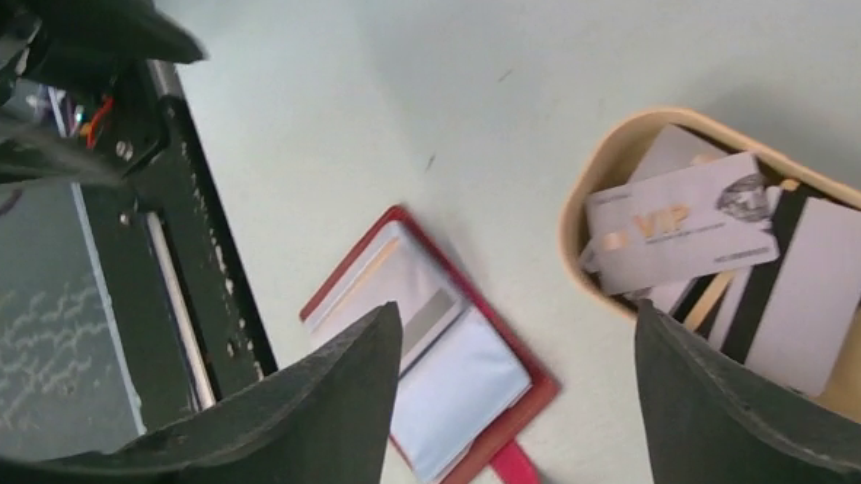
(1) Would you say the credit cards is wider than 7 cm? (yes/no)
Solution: No.
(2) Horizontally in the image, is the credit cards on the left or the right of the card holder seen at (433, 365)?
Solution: Right.
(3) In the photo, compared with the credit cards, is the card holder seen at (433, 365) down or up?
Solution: Down.
